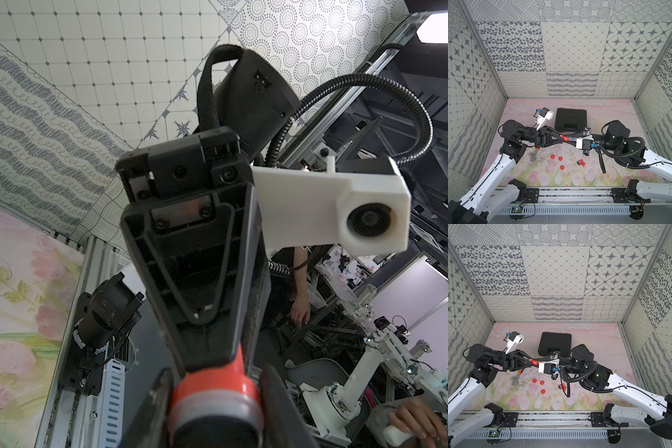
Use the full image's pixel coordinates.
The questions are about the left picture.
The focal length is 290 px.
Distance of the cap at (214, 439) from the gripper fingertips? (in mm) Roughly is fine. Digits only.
21
